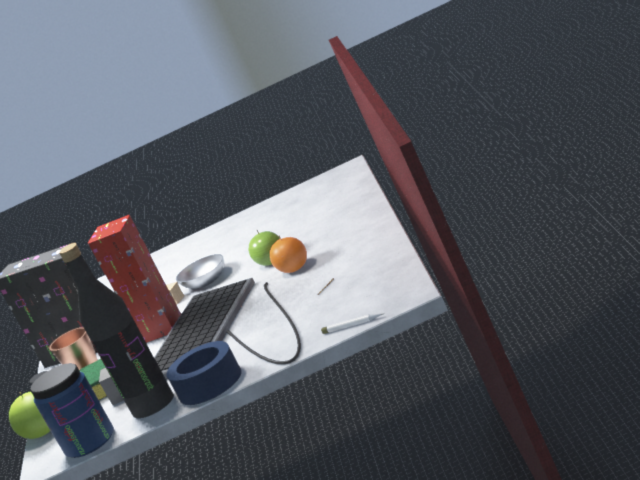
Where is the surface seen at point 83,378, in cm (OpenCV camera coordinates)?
(-37.4, 21.9, 234.2)

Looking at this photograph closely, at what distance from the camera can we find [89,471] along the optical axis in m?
2.341

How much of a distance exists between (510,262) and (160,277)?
1.524 metres

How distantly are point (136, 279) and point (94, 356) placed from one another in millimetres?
160

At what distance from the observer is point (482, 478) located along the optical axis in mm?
3079

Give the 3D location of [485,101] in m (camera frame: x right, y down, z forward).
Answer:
(0.598, -0.500, 5.342)

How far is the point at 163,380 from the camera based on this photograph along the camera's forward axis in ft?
7.860

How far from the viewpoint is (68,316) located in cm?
272.6

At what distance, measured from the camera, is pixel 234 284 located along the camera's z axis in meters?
2.710

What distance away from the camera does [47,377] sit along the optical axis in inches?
92.77

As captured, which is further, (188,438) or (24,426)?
(188,438)

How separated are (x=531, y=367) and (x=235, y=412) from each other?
867 millimetres

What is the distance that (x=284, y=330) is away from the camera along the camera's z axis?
8.075ft

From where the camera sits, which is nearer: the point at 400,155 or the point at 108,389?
the point at 400,155

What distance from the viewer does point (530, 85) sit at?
5285 mm

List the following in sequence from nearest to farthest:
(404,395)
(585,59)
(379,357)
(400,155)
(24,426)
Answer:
1. (400,155)
2. (24,426)
3. (404,395)
4. (379,357)
5. (585,59)

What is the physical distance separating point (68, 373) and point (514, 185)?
2396mm
